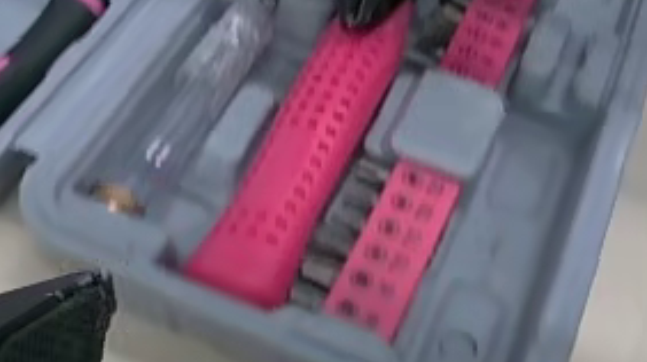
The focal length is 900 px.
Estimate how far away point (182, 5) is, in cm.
22.9
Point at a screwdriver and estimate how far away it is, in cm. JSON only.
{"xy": [214, 72], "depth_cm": 22.2}
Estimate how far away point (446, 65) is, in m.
0.230
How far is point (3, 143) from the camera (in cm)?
19.8
